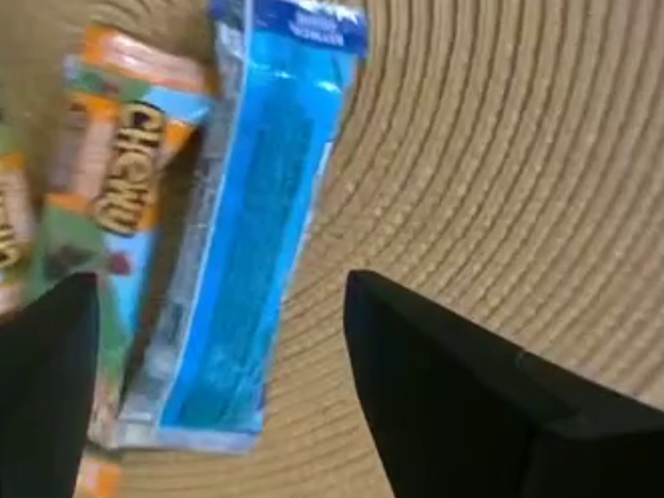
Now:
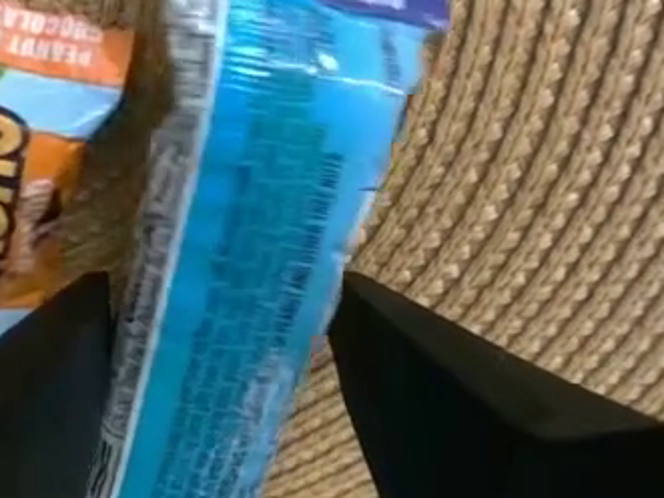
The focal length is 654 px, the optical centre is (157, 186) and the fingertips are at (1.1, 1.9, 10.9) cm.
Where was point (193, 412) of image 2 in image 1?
[234, 277]
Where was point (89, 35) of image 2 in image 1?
[193, 66]
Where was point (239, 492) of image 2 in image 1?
[260, 335]
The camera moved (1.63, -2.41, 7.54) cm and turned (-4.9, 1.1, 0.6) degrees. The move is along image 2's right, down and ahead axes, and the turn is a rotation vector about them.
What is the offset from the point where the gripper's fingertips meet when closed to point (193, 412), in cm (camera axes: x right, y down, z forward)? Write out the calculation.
Match in image 1: (234, 277)
Lens distortion: small
With the camera's turn undone = (234, 277) rotated by (4.9, -1.1, -0.6) degrees = (221, 220)
Parallax in y = 220 - 412 = -192 px
Pixels from centre = 220 - 186 = 34 px
Depth = (focal length * move down - pixels from centre * move ahead) / parallax = (654 * (-2.41) - 34 * 7.54) / (-192) = (-1576.14 - 256.36) / (-192) = -1832.5 / (-192) = 9.5 cm
Right of the camera = (x - centre x) * depth / focal length = (193 - 157) * 9.5 / 654 = 0.5 cm
Down from the camera = (y - centre y) * depth / focal length = (412 - 186) * 9.5 / 654 = 3.3 cm
Offset = (right, down, depth) - fingertips = (0.5, 3.3, 9.5) - (1.1, 1.9, 10.9) = (-0.6, 1.4, -1.4) cm
Would the fingertips close on that exact spot? yes
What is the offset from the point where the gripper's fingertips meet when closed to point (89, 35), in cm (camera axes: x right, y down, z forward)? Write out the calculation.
Match in image 1: (193, 66)
Lens distortion: small
With the camera's turn undone = (193, 66) rotated by (4.9, -1.1, -0.6) degrees = (179, 7)
Parallax in x = 179 - 89 = 90 px
Pixels from centre = 179 - 157 = 22 px
Depth = (focal length * move right - pixels from centre * move ahead) / parallax = (654 * 1.63 - 22 * 7.54) / 90 = (1066.02 - 165.88) / 90 = 900.14 / 90 = 10.0 cm
Right of the camera = (x - centre x) * depth / focal length = (89 - 157) * 10.0 / 654 = -1.0 cm
Down from the camera = (y - centre y) * depth / focal length = (35 - 186) * 10.0 / 654 = -2.3 cm
Offset = (right, down, depth) - fingertips = (-1.0, -2.3, 10.0) - (1.1, 1.9, 10.9) = (-2.1, -4.2, -0.9) cm
Would the fingertips close on that exact spot? no
